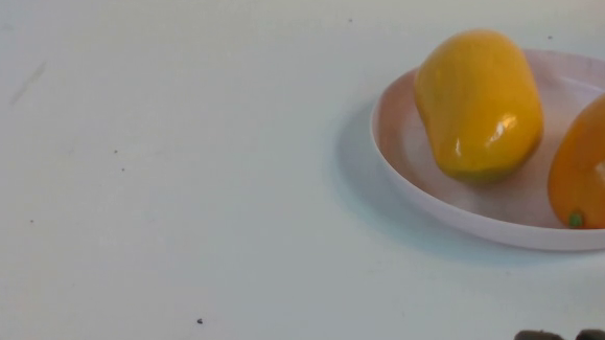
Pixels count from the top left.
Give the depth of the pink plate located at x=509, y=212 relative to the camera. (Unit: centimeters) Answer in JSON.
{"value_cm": 32.2}

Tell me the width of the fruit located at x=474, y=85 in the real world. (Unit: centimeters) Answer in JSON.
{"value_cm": 5.7}

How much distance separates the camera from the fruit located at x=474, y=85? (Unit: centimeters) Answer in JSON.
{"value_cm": 30.6}

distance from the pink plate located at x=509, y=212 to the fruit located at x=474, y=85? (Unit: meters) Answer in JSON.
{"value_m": 0.066}

